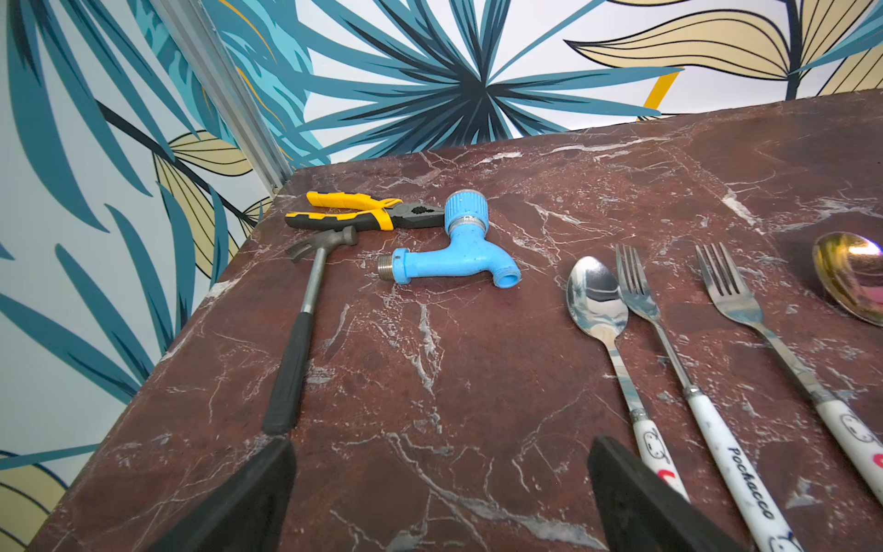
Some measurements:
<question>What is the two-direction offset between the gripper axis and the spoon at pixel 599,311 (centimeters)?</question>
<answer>Go 10.0 centimeters right and 2.0 centimeters down.</answer>
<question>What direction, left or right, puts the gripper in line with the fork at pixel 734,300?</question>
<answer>right</answer>
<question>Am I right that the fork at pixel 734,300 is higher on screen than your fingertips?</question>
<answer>Yes.</answer>
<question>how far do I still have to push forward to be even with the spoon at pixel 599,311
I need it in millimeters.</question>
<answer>103 millimeters.</answer>
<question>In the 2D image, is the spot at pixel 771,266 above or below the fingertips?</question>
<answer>In the 2D image, the spot at pixel 771,266 is above the fingertips.</answer>
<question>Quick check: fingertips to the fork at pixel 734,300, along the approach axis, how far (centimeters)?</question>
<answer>It's 10.6 centimeters.</answer>
